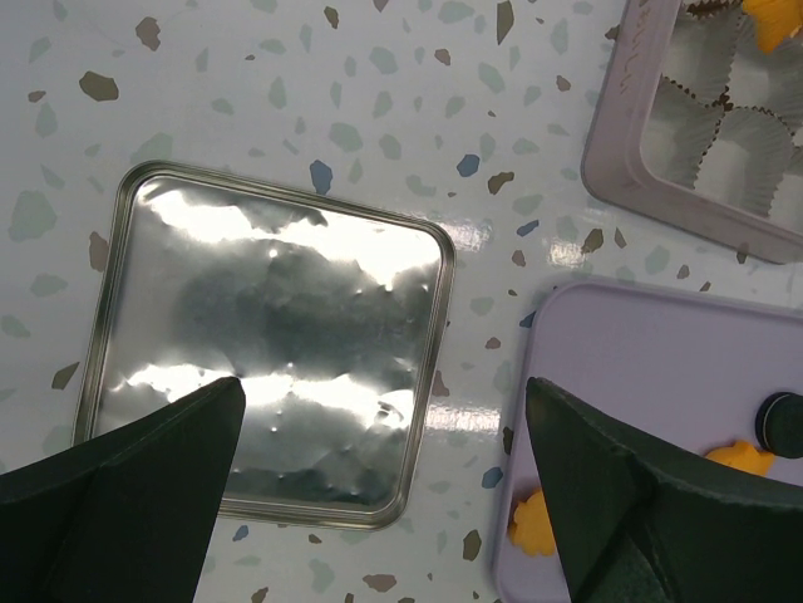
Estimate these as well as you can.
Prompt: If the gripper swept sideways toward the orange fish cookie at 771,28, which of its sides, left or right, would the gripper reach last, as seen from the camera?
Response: Right

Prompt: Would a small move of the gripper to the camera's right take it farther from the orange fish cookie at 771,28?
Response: No

